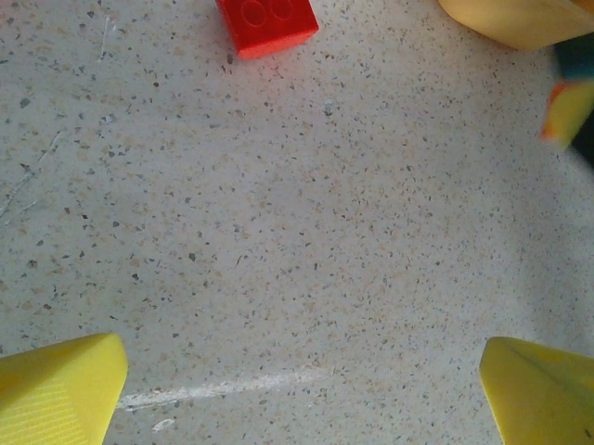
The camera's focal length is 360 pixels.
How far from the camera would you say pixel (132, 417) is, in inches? about 6.7in
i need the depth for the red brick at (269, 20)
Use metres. about 0.175m
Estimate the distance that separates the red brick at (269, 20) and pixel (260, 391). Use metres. about 0.196m
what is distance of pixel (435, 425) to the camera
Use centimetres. about 26.8cm
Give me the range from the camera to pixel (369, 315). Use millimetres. about 237mm
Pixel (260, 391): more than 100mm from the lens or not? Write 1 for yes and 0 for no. 1
